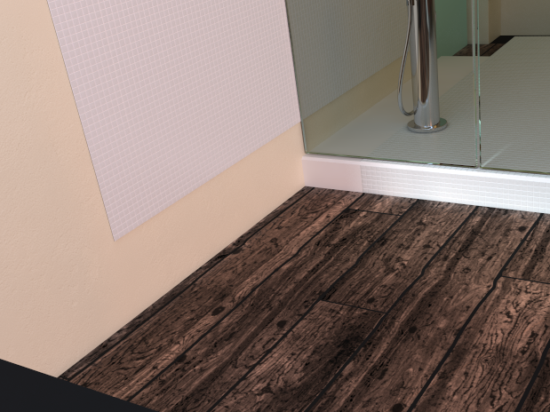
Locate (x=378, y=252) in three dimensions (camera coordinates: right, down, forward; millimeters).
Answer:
(325, 148, 2512)

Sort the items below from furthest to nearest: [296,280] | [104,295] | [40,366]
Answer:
[296,280] → [104,295] → [40,366]

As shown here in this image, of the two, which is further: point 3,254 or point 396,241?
point 396,241

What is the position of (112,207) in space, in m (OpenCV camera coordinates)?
(-0.45, 0.00, 2.16)

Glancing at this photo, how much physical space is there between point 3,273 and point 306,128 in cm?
143

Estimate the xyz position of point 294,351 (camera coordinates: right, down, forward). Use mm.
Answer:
(51, 382, 2069)

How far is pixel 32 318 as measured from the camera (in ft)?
6.47

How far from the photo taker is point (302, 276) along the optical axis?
2.43 m

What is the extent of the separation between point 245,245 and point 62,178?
2.74ft

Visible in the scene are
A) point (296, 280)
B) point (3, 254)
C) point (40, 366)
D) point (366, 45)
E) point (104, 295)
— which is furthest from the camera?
point (366, 45)

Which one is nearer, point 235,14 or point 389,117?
point 235,14

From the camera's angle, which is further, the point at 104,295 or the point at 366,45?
the point at 366,45

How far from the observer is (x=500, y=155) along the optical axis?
2.64 meters

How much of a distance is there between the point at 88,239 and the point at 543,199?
147cm

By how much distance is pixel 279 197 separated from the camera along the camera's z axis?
293 cm

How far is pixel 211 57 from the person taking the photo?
96.8 inches

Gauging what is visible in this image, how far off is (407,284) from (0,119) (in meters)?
1.22

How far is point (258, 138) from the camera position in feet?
9.01

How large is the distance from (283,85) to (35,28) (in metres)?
1.16

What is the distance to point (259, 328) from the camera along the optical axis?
2186 mm

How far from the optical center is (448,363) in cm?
195

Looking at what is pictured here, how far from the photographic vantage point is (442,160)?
9.04 ft

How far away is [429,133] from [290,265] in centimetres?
69
